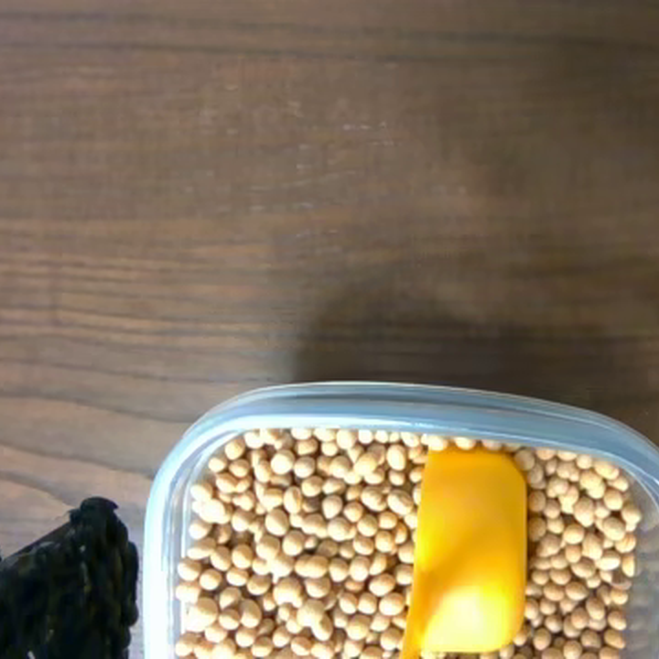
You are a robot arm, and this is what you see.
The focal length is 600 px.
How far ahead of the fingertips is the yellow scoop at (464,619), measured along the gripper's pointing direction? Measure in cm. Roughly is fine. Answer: 4 cm
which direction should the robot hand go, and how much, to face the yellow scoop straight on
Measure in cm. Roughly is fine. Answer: right by 2 cm, down by 7 cm
